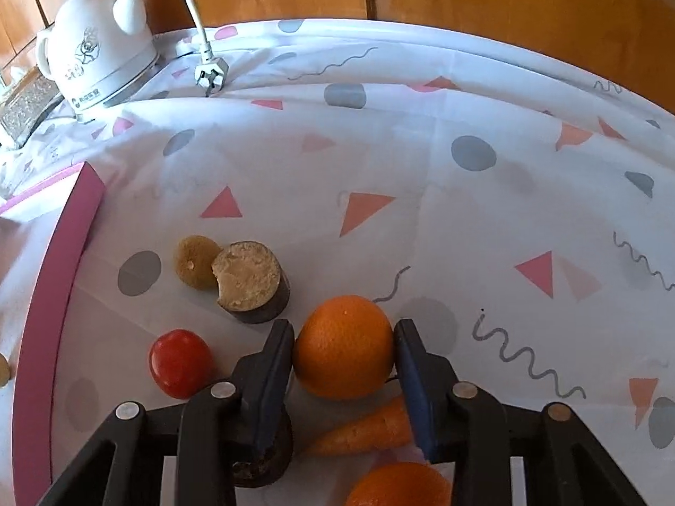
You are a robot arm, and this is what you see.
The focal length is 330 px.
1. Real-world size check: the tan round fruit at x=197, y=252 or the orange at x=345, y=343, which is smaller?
the tan round fruit
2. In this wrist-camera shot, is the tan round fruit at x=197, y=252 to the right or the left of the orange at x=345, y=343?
left
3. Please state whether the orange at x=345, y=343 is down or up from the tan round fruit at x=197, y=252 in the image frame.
down
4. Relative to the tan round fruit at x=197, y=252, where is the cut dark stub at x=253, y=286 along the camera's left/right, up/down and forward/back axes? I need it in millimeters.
right by 31 mm, down by 13 mm, back by 12 mm
